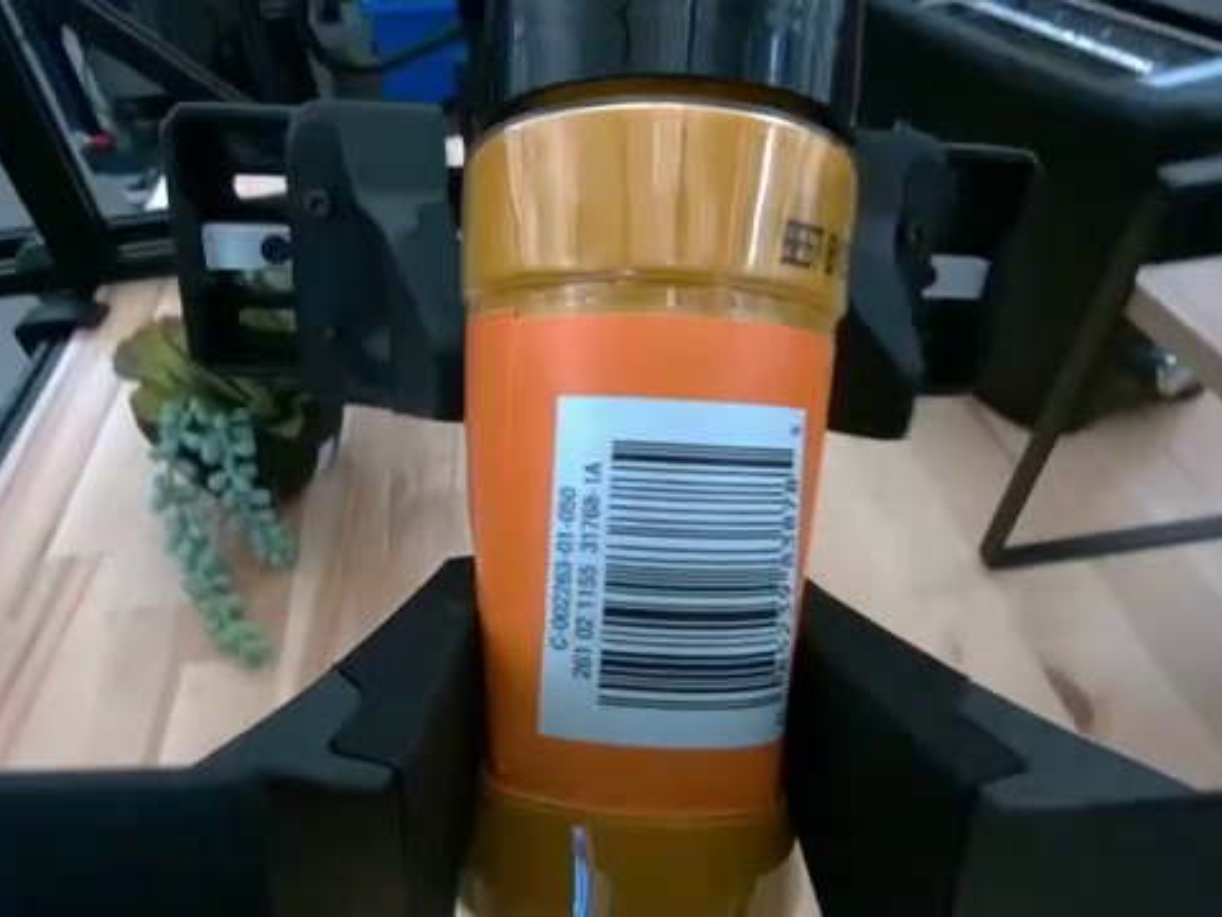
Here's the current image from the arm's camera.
Question: I need the width of the barcode label.
Answer: About 24 millimeters across.

Question: What's the z-distance of the barcode label from the camera?
Answer: Around 77 millimeters.

